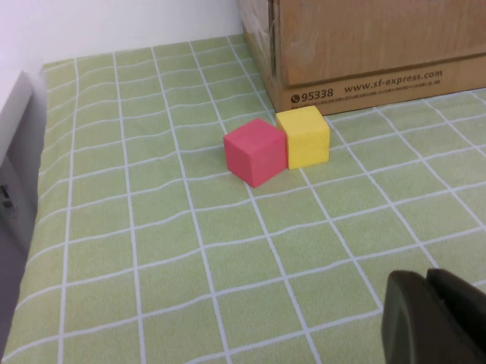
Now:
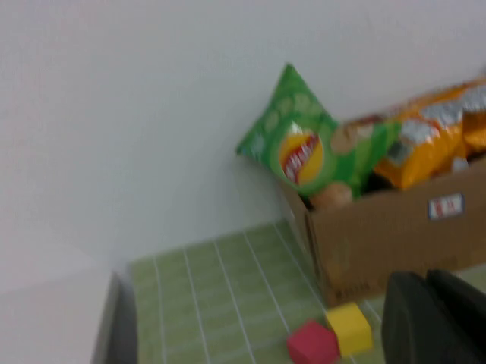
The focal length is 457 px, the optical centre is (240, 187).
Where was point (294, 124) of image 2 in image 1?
out of view
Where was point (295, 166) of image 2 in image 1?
out of view
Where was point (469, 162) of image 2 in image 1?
out of view
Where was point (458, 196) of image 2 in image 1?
out of view
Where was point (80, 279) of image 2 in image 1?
out of view
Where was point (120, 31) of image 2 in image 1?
out of view
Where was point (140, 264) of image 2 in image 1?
[57, 66]
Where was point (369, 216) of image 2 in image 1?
out of view
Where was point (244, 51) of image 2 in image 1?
out of view
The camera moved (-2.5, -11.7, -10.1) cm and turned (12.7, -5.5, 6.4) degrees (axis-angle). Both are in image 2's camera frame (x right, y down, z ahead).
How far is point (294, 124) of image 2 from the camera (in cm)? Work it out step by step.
Match in image 1: out of view, so can't triangulate
Estimated depth ~ 50.0 cm
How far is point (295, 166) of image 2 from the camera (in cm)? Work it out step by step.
Match in image 1: out of view, so can't triangulate
Estimated depth ~ 48.6 cm
